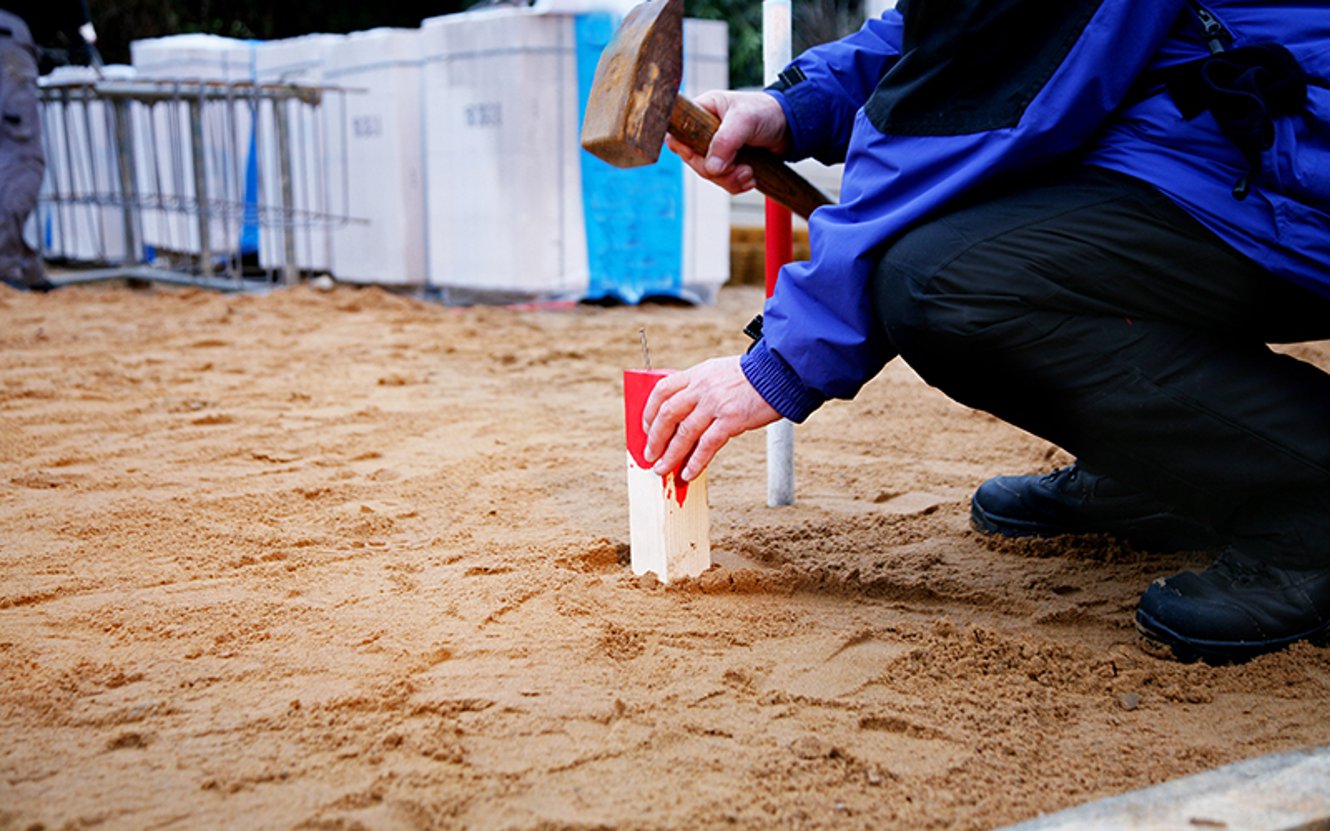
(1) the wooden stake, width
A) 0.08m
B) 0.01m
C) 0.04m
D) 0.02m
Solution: A
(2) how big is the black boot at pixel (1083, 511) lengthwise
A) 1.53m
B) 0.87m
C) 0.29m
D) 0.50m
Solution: C
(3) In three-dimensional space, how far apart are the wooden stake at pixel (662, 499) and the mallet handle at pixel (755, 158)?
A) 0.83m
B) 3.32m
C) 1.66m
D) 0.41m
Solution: D
